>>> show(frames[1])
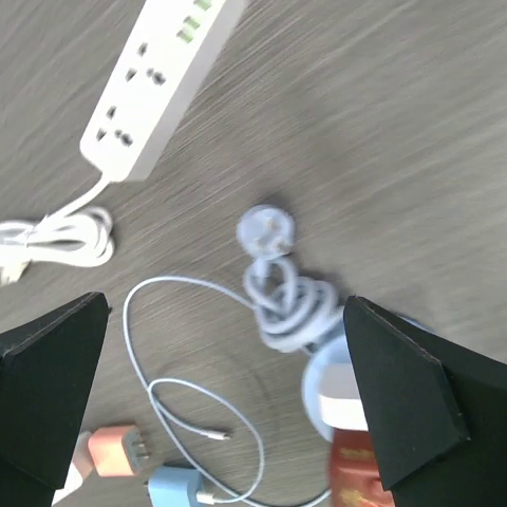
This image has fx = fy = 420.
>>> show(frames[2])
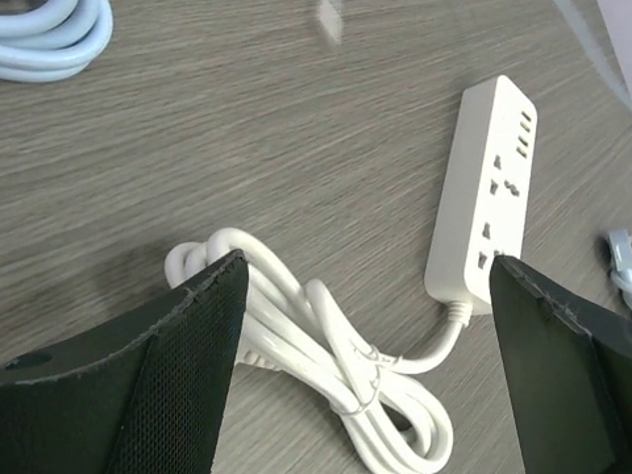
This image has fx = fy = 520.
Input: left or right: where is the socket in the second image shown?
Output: right
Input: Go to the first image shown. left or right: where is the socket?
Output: left
